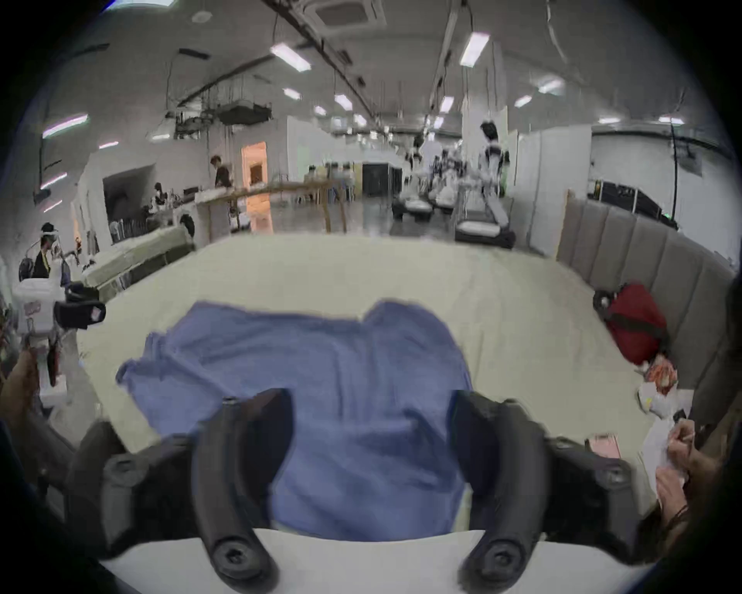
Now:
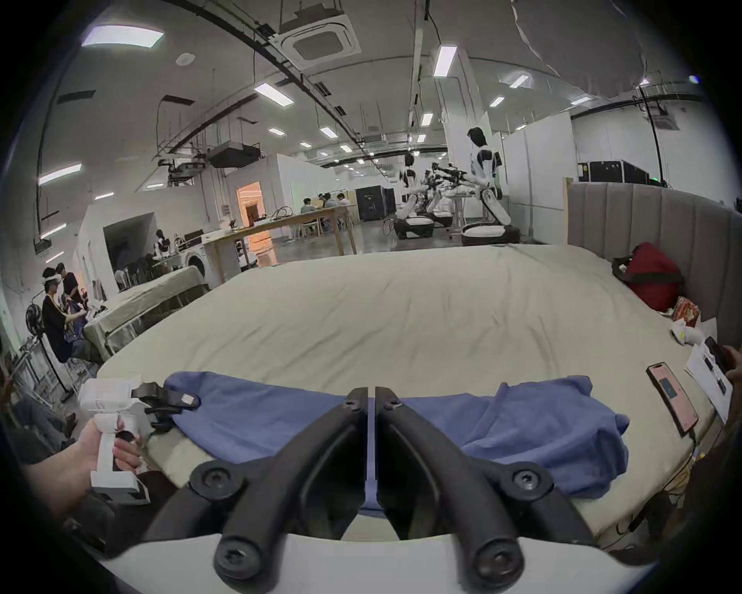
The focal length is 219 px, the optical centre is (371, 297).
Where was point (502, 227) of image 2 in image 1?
[498, 228]
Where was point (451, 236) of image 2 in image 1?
[447, 226]
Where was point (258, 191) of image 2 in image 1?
[264, 152]
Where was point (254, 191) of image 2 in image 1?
[260, 152]
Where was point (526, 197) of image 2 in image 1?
[530, 202]
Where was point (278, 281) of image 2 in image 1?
[250, 253]
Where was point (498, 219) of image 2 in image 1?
[495, 218]
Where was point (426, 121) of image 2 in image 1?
[445, 106]
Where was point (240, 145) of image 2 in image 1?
[251, 104]
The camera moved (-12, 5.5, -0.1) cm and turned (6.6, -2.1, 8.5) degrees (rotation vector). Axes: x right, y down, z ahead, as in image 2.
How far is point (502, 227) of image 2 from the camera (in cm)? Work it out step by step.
Match in image 1: (498, 228)
Lens distortion: too large to triangulate
Estimated depth ≈ 210.7 cm
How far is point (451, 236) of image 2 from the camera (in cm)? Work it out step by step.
Match in image 1: (447, 226)
Lens distortion: small
Corrected for the turn = (447, 226) rotated by (-6.6, 2.1, -8.5) degrees = (444, 242)
Parallax in x = 444 − 451 = -7 px, too small to triangulate
Estimated depth ≈ 339.3 cm
